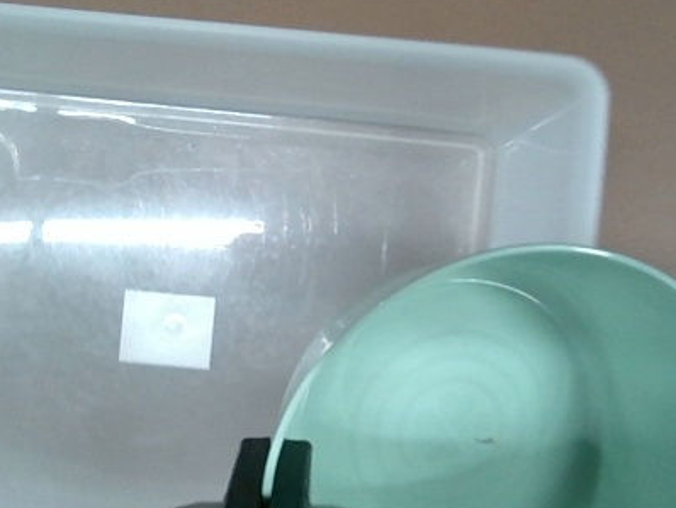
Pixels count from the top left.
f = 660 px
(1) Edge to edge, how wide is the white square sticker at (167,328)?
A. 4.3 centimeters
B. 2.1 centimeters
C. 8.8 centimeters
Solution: A. 4.3 centimeters
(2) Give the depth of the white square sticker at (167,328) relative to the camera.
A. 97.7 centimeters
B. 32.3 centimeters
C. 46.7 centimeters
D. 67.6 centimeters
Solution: B. 32.3 centimeters
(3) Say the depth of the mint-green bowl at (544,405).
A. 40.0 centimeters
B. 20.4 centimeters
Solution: B. 20.4 centimeters
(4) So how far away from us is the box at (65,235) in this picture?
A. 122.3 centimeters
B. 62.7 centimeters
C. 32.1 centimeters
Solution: C. 32.1 centimeters
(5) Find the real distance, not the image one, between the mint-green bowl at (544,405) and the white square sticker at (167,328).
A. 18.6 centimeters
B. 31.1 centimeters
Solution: A. 18.6 centimeters
